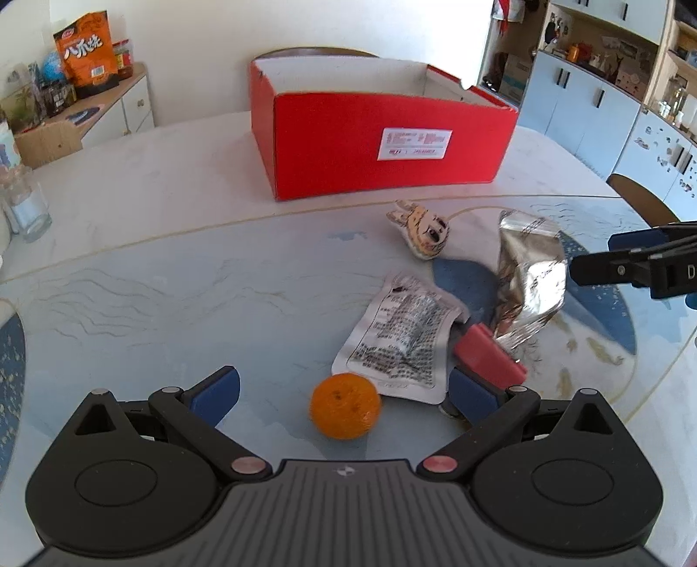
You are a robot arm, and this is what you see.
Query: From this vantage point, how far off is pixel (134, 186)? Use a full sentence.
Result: From where the picture was taken, pixel (134, 186) is about 31.5 cm away.
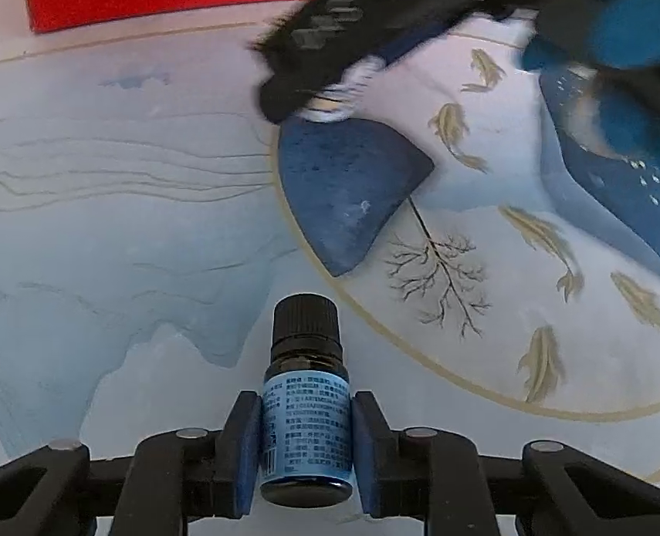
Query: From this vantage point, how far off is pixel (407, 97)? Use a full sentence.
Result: From where the picture was taken, pixel (407, 97) is about 27.9 cm away.
